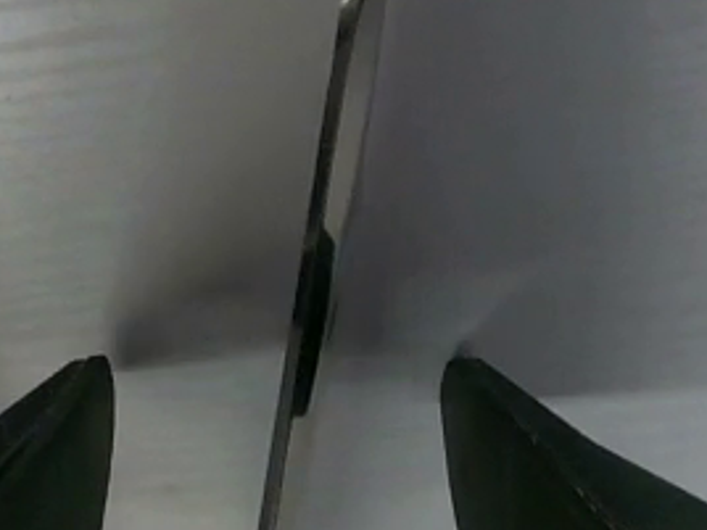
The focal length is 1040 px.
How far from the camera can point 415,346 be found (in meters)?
0.154

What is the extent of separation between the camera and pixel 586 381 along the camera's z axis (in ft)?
0.515

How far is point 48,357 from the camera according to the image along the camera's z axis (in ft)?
0.522

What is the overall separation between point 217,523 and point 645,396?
7.5cm

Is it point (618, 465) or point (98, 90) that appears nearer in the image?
point (618, 465)

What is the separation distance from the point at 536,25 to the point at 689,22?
18mm

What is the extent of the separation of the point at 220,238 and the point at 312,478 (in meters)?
0.050

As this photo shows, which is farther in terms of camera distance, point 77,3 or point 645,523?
point 77,3

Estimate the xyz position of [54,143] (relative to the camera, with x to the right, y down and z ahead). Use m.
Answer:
(-0.040, -0.016, 0.136)

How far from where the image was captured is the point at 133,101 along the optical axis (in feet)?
0.431

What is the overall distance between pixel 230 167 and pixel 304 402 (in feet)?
0.142

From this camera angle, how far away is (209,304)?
151 mm

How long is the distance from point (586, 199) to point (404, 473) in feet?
0.191

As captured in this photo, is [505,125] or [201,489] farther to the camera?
[201,489]

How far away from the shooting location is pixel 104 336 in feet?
0.511

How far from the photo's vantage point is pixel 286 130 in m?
0.133

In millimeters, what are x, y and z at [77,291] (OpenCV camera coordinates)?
(-41, 4, 151)

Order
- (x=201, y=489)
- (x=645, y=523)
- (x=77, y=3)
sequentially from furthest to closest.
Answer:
(x=201, y=489)
(x=77, y=3)
(x=645, y=523)

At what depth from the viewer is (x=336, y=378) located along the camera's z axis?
159 millimetres

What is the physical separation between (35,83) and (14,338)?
0.045 metres

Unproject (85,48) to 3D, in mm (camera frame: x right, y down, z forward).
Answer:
(-34, -27, 127)

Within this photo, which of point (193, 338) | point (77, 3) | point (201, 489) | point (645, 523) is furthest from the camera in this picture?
point (201, 489)

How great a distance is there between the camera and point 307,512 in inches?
7.01
